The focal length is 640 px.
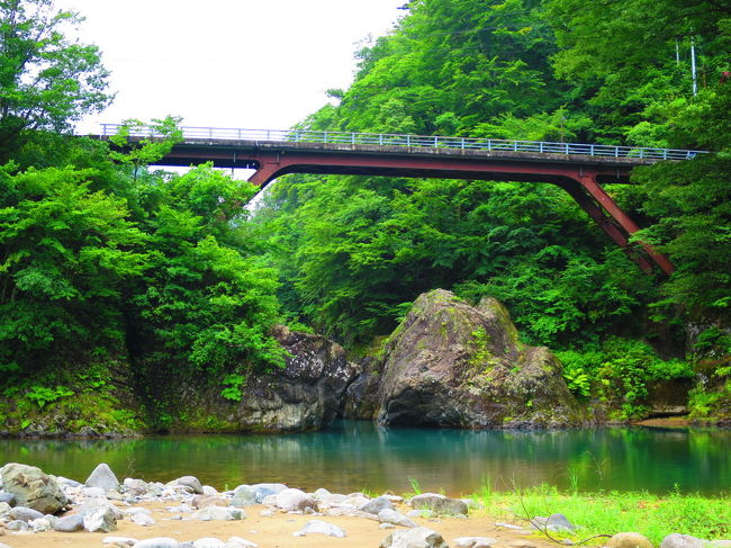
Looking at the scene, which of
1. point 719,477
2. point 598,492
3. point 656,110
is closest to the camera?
point 598,492

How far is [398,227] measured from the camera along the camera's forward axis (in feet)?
91.4

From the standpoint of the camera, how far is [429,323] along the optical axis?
21250 millimetres

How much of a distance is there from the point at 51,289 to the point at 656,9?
1352cm

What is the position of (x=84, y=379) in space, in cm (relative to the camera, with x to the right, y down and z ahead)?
(-724, 273, 1647)

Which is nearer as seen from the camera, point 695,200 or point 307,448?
point 695,200

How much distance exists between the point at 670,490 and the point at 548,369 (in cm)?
1195

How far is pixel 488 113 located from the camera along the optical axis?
3262 centimetres

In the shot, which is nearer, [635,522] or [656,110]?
[635,522]

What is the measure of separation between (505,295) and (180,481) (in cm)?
1864

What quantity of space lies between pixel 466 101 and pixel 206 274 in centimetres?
1923

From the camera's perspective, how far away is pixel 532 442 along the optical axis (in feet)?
50.2

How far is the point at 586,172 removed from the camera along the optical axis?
25844 mm

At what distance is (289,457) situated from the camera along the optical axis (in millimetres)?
12469

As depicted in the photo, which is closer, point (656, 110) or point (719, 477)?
point (719, 477)

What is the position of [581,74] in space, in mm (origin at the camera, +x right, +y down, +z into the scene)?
(4001, -3679, 11789)

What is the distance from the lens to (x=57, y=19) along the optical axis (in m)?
18.5

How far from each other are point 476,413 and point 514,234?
9.56 meters

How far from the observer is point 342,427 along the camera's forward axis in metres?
20.9

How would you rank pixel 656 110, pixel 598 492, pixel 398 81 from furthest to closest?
1. pixel 398 81
2. pixel 656 110
3. pixel 598 492

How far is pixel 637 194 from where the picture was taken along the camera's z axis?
25609 millimetres

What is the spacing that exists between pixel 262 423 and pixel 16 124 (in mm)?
10637

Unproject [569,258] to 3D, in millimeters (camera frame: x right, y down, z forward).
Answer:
(8425, -650, 26328)
